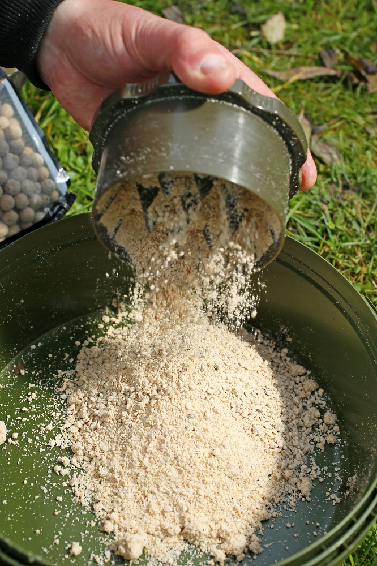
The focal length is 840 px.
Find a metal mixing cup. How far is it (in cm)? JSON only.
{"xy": [200, 155], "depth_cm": 33.9}
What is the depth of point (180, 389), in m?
0.426
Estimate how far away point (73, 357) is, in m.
0.467
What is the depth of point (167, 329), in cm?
45.8
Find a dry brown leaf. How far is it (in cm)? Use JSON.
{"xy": [303, 73], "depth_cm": 64.4}
